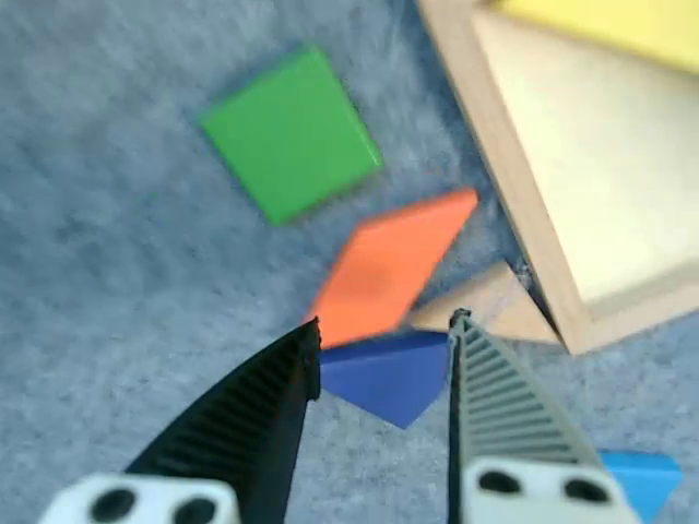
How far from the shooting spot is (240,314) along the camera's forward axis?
0.161m

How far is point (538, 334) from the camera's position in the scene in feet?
0.507

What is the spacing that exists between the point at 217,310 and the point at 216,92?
0.223 ft

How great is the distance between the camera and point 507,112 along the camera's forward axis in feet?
0.407

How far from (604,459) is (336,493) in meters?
0.103

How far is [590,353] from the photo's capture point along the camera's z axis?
0.168 meters

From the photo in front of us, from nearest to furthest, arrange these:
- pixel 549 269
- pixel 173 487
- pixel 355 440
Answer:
pixel 173 487 < pixel 549 269 < pixel 355 440

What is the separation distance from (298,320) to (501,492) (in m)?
0.098

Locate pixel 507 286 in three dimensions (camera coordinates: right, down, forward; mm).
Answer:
(47, 7, 146)

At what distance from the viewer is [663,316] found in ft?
0.492

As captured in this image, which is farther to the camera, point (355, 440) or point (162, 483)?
point (355, 440)

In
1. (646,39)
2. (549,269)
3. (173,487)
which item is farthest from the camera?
(549,269)

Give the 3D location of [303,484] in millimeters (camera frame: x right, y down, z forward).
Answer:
(-19, 88, 197)

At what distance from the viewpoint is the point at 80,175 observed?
0.461 feet

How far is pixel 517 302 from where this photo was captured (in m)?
0.149

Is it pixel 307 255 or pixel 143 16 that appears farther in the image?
pixel 307 255

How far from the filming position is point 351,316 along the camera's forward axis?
148 millimetres

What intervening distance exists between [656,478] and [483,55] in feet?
0.550

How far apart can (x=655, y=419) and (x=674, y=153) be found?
3.99 inches

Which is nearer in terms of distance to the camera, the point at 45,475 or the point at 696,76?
the point at 696,76

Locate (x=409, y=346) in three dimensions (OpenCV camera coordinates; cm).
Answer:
(1.9, 2.7, 15.8)

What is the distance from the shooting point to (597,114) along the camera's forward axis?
13.0 centimetres
